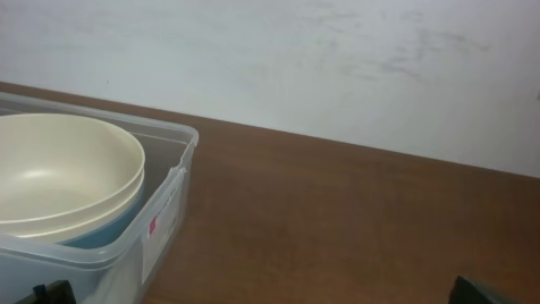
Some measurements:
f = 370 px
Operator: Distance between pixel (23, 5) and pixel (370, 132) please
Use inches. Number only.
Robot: 23.9
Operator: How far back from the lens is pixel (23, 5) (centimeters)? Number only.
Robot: 59.0
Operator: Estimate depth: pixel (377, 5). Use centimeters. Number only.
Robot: 53.3
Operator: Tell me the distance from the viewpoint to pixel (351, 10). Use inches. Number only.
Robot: 21.3
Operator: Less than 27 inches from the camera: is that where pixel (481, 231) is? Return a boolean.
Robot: true
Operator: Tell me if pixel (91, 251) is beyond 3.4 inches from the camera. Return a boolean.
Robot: true
